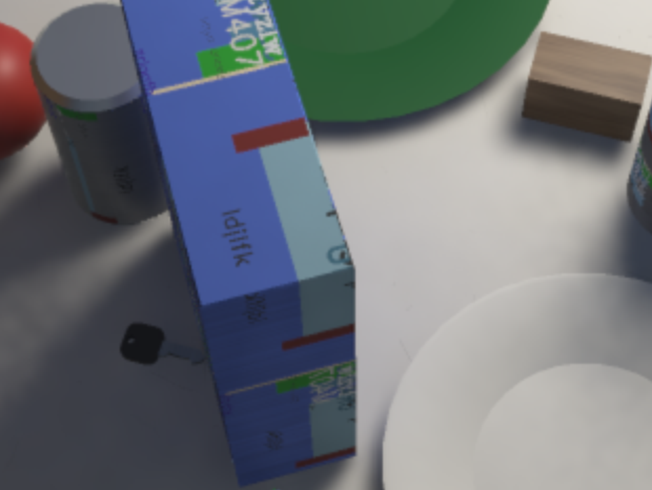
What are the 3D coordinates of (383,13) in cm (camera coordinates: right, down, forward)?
(3.4, -13.7, 87.6)

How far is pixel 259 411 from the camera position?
665 mm

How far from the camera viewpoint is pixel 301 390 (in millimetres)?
658

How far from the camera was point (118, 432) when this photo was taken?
2.495 feet

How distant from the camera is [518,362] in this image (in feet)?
2.51

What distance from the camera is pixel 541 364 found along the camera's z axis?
30.22 inches

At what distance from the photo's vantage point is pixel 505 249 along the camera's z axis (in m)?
0.81

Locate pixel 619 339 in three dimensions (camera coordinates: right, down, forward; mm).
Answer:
(151, 49, 769)

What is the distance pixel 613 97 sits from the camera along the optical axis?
2.635ft

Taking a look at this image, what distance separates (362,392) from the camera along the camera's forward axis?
0.77 m

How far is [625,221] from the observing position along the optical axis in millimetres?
812
